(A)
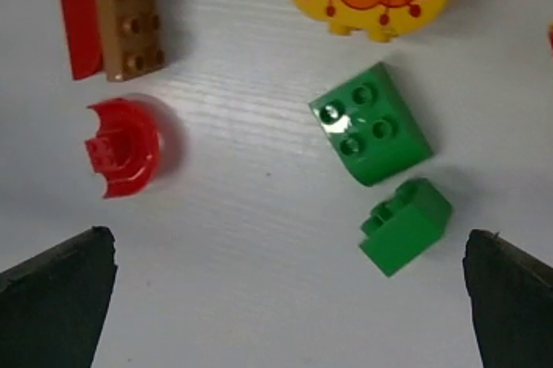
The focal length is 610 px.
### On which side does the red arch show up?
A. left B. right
A. left

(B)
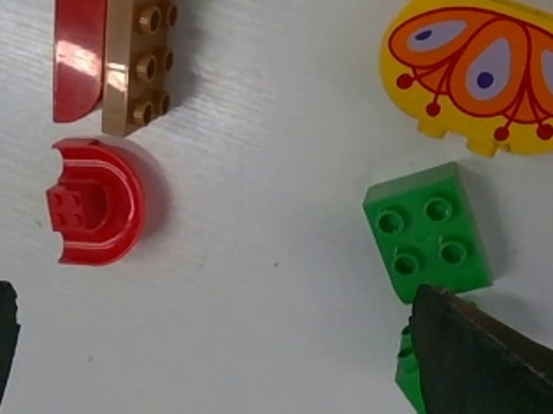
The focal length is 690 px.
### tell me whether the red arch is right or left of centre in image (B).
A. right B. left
B. left

